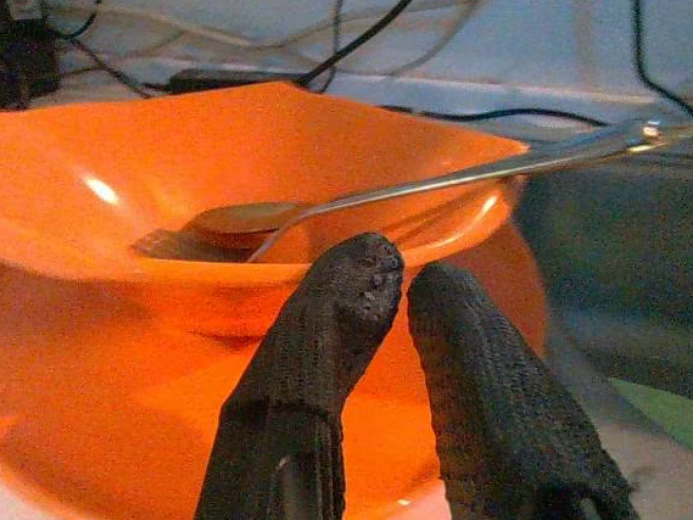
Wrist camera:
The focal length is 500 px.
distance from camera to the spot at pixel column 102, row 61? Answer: 20.0 inches.
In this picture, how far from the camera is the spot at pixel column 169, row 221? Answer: 8.9 inches.
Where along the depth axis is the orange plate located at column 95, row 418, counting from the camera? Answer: 5.7 inches.
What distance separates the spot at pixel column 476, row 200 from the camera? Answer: 6.5 inches.
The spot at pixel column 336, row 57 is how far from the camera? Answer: 17.6 inches.
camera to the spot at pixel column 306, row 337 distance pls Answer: 2.8 inches.
